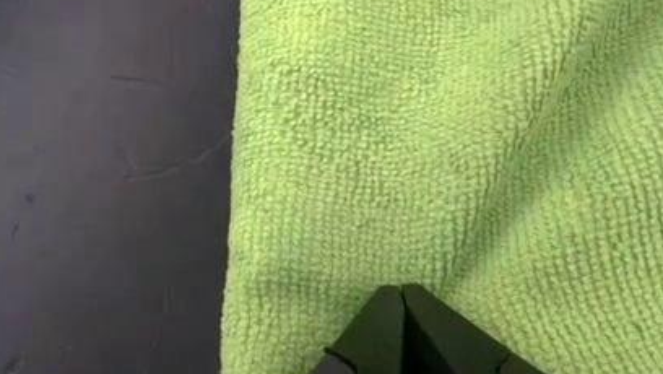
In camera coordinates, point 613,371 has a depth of 3.8 in.
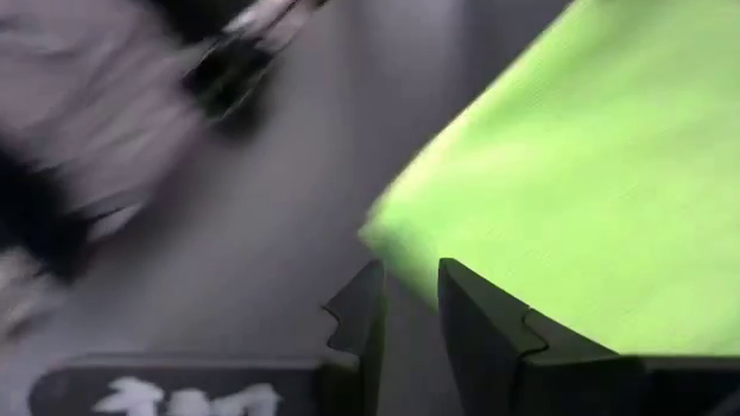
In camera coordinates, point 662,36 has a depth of 7.2 in.
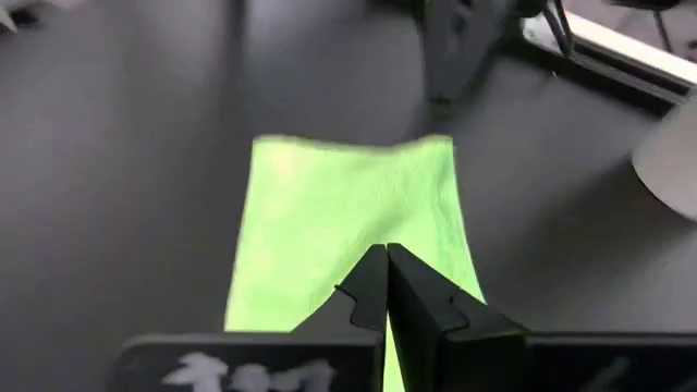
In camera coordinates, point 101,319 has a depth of 7.1 in.
